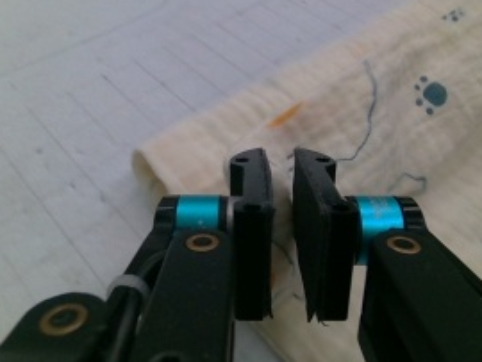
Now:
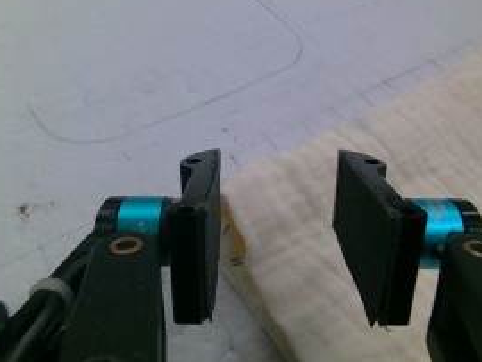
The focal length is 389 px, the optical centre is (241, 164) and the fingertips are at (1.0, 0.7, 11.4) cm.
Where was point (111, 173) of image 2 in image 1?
[0, 99]
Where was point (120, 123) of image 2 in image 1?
[7, 63]
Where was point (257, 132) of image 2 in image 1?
[128, 58]
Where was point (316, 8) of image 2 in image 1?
out of view
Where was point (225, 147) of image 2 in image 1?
[100, 70]
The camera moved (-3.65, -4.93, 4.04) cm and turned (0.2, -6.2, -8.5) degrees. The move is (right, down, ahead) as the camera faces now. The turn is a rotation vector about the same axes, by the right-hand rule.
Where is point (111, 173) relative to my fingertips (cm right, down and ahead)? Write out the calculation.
In image 1: (0, 99)
Lens distortion: small
With the camera's turn undone = (0, 99) rotated by (-0.2, 6.2, 8.5) degrees = (66, 74)
Disparity in y = 74 − 173 = -99 px
Pixels from centre = 74 − 164 = -90 px
Depth = (focal length × move down − pixels from centre × move ahead) ÷ disparity = (389 × (-4.93) − (-90) × 4.04) ÷ (-99) = (-1917.77 − (-363.6)) ÷ (-99) = -1554.17 ÷ (-99) = 15.7 cm
Right of the camera = (x − centre x) × depth ÷ focal length = (111 − 241) × 15.7 ÷ 389 = -5.2 cm
Down from the camera = (y − centre y) × depth ÷ focal length = (173 − 164) × 15.7 ÷ 389 = 0.4 cm
Offset = (right, down, depth) − fingertips = (-5.2, 0.4, 15.7) − (1.0, 0.7, 11.4) = (-6.2, -0.3, 4.3) cm
If I closed now, would that point be between the fingertips? no
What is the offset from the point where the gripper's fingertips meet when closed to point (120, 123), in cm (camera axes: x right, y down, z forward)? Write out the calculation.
In image 1: (7, 63)
Lens distortion: small
With the camera's turn undone = (7, 63) rotated by (-0.2, 6.2, 8.5) degrees = (77, 41)
Disparity in y = 41 − 123 = -82 px
Pixels from centre = 41 − 164 = -123 px
Depth = (focal length × move down − pixels from centre × move ahead) ÷ disparity = (389 × (-4.93) − (-123) × 4.04) ÷ (-82) = (-1917.77 − (-496.92)) ÷ (-82) = -1420.85 ÷ (-82) = 17.3 cm
Right of the camera = (x − centre x) × depth ÷ focal length = (120 − 241) × 17.3 ÷ 389 = -5.4 cm
Down from the camera = (y − centre y) × depth ÷ focal length = (123 − 164) × 17.3 ÷ 389 = -1.8 cm
Offset = (right, down, depth) − fingertips = (-5.4, -1.8, 17.3) − (1.0, 0.7, 11.4) = (-6.4, -2.5, 5.9) cm
If I closed now, would that point be between the fingertips? no
